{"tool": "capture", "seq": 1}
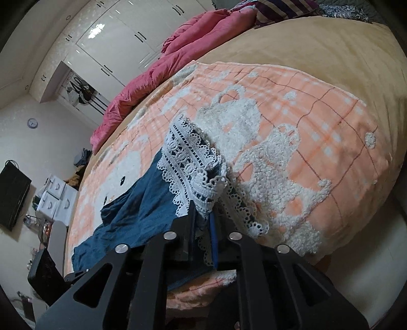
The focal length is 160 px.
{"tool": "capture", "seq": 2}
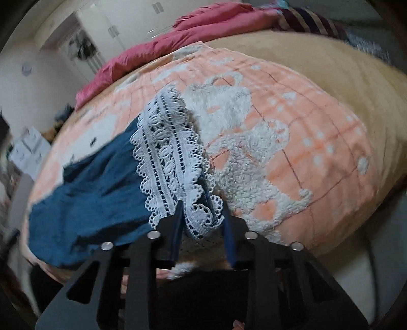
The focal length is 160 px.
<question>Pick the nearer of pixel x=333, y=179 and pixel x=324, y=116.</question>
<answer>Pixel x=333, y=179</answer>
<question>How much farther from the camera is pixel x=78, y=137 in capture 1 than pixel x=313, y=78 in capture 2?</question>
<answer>2.2 m</answer>
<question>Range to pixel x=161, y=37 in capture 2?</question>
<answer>0.8 m</answer>
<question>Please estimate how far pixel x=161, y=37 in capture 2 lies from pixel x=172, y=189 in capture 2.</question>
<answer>1.2 m</answer>
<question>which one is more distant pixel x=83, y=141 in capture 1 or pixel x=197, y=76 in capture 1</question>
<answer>Pixel x=83, y=141 in capture 1</answer>
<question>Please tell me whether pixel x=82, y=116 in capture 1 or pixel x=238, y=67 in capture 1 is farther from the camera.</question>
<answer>Pixel x=82, y=116 in capture 1</answer>
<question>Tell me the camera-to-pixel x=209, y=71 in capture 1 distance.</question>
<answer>0.4 m</answer>
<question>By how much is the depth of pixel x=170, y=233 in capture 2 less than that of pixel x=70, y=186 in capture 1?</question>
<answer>1.4 m</answer>
